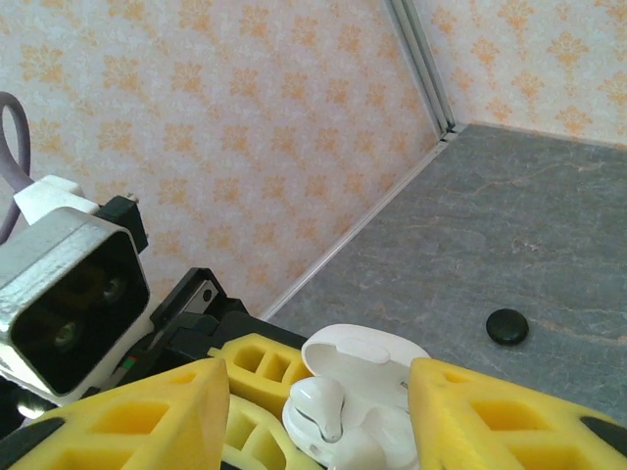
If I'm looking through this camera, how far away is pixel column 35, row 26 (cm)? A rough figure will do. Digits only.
49
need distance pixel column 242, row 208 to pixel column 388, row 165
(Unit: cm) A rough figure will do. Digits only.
35
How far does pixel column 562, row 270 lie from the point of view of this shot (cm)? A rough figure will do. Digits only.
51
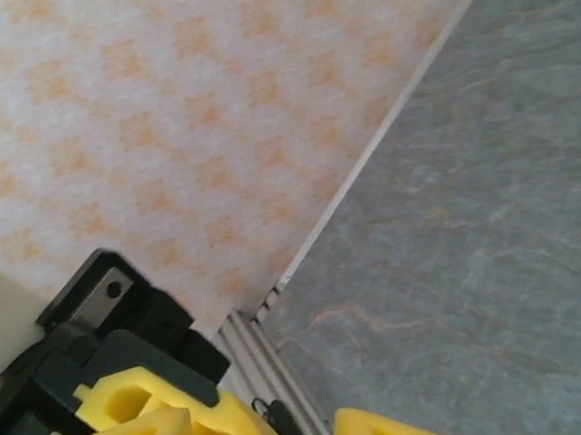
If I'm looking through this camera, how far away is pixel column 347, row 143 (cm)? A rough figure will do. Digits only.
82
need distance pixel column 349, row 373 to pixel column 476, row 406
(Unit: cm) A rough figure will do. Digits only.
16
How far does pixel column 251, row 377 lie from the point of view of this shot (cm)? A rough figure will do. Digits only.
73
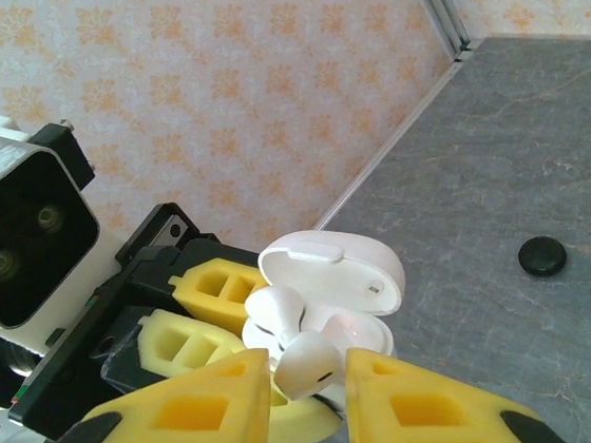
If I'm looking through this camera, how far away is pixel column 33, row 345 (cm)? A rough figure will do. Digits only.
15
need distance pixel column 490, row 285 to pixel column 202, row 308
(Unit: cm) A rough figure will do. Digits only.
46
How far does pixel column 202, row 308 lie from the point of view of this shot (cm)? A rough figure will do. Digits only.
14
